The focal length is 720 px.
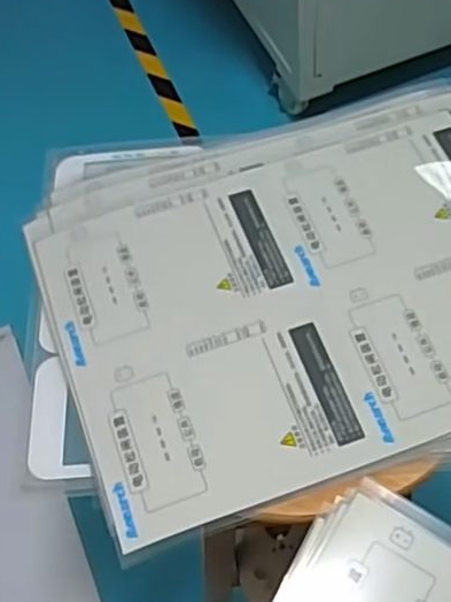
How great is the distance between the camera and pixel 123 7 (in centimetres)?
185.6

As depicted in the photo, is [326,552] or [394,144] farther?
[394,144]

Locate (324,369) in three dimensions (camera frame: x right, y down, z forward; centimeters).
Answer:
(7.2, 4.9, 51.6)

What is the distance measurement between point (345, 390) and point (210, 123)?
1.22 m

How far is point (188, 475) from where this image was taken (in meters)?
0.48

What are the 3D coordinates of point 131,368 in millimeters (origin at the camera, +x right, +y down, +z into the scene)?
(-68, 50, 532)

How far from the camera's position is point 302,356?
1.718 ft

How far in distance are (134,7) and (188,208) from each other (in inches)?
54.72

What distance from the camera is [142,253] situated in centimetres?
58.7

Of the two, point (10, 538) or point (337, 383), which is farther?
point (10, 538)

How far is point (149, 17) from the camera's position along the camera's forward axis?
1816mm

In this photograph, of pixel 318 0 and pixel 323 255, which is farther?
pixel 318 0

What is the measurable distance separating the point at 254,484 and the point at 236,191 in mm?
253

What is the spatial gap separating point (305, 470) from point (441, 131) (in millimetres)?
326

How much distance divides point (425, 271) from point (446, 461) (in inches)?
5.91

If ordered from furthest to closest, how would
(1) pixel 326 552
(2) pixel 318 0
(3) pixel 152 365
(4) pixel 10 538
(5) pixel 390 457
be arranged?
1. (2) pixel 318 0
2. (4) pixel 10 538
3. (3) pixel 152 365
4. (5) pixel 390 457
5. (1) pixel 326 552

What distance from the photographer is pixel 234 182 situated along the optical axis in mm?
620

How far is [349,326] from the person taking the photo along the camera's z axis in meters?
0.53

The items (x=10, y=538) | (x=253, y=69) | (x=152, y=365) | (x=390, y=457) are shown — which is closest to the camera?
(x=390, y=457)

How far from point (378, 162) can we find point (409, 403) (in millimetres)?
223

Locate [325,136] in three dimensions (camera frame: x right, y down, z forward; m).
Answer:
(0.087, -0.140, 0.641)

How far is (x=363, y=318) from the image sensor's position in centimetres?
53.6

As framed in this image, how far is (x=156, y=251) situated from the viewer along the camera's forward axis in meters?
0.59
